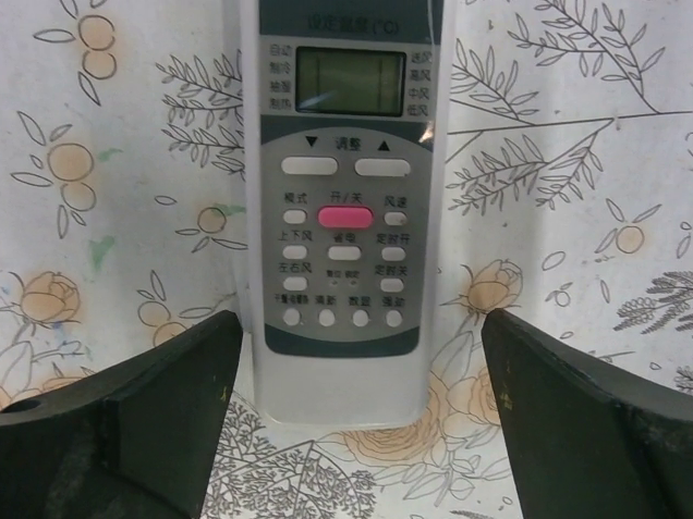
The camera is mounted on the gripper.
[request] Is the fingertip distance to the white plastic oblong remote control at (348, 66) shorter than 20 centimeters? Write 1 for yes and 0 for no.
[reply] 1
